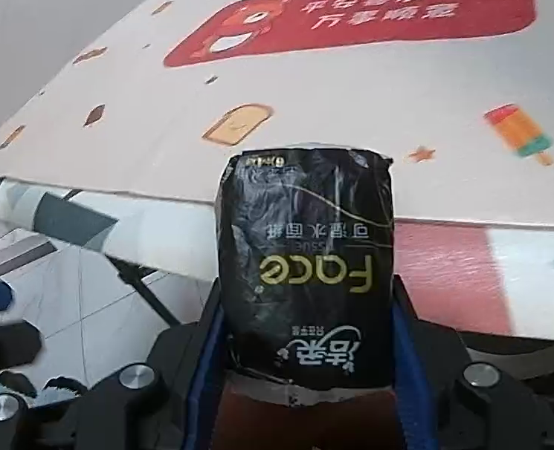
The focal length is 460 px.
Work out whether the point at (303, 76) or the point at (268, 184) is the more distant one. The point at (303, 76).
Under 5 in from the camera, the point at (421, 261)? No.
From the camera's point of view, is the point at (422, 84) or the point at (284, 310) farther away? The point at (422, 84).
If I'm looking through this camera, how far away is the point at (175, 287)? ~37.6 in.
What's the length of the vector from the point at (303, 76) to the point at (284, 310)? ~10.3 in.
